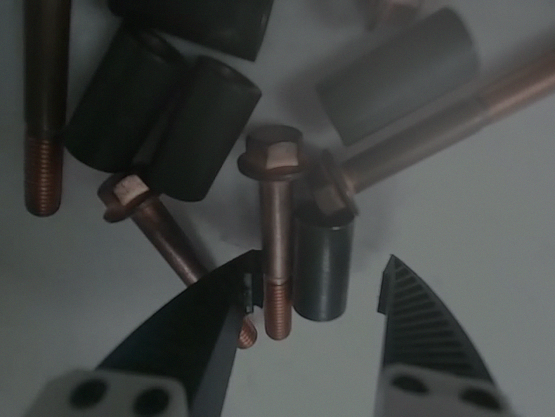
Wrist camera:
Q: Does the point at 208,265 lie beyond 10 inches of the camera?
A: no
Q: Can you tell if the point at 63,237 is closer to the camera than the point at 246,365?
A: yes
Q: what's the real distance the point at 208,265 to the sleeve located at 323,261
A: ~1.8 inches
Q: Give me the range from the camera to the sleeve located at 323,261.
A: Looks like 4.4 inches.
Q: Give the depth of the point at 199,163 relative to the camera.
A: 4.0 inches, roughly.
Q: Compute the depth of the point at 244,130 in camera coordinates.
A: Close to 4.4 inches.
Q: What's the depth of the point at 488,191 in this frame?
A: Its depth is about 4.5 inches.
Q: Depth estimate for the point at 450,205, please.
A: Estimated at 4.6 inches.
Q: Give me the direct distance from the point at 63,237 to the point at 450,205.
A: Around 4.8 inches, point to point.
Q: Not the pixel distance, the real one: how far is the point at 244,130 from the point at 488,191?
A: About 2.9 inches.
